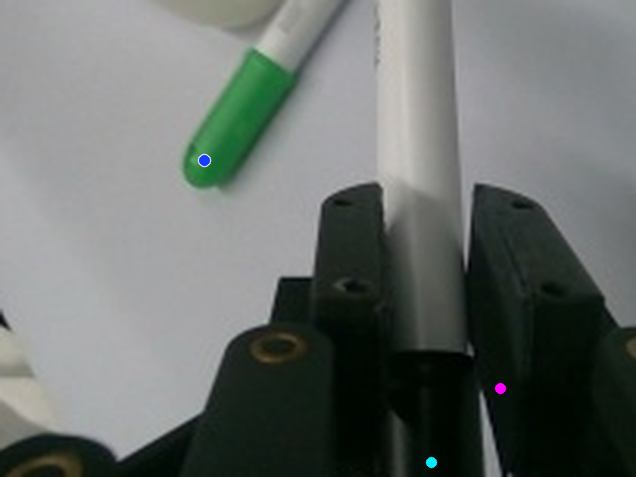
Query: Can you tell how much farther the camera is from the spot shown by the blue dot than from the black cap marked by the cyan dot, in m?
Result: 0.137 m
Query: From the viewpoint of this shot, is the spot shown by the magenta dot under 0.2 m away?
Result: Yes
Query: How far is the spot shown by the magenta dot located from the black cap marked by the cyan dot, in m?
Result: 0.012 m
